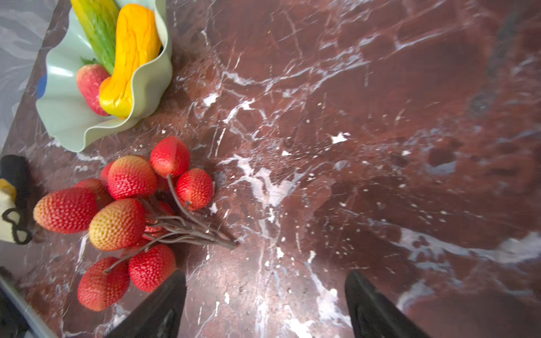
Input: Estimate how far the red fruit at 64,211 sits to the left or right of the gripper tips. Use centimetres. No need to be exact.
Output: 16 cm to the left
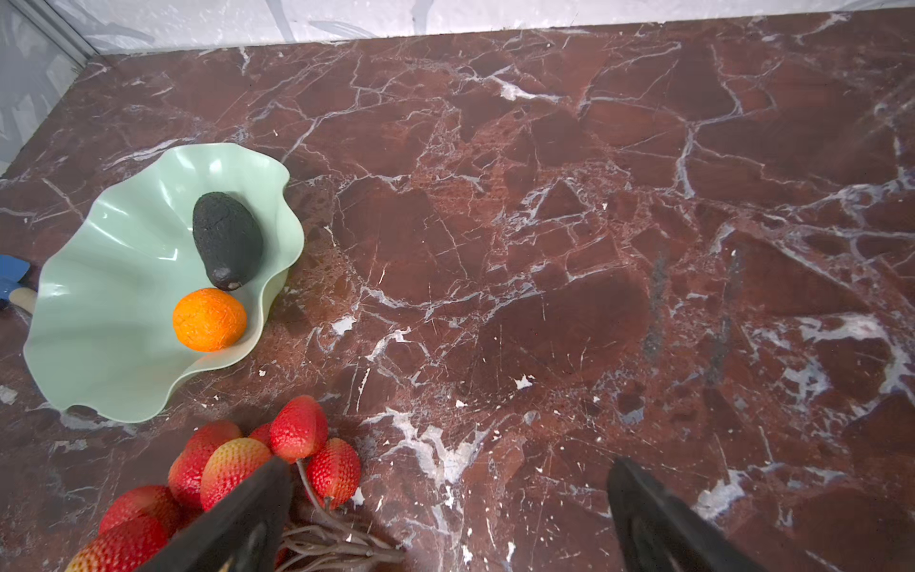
Input: Estimate how far the red fruit at 300,423 sits to the left or right of the gripper tips. Use centimetres. No need to be exact.
Output: 9 cm to the left
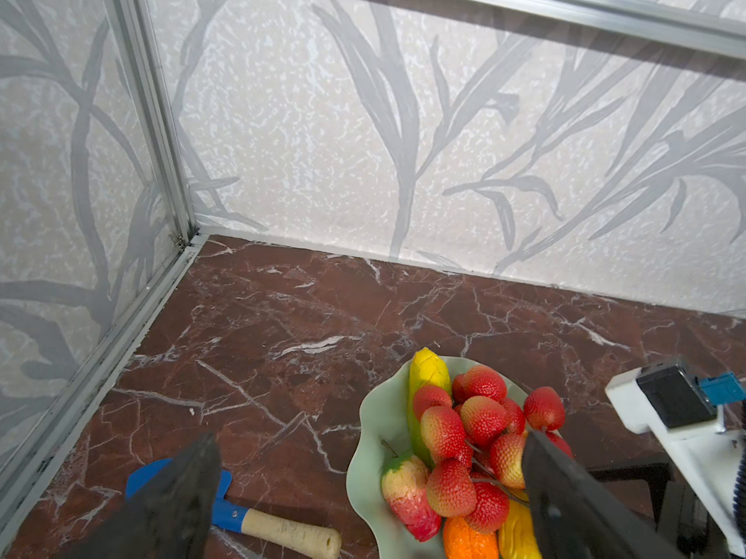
Input: Estimate how far the small orange sits to the left or right of the gripper tips. Use centimetres. No need to be exact.
Output: 9 cm to the right
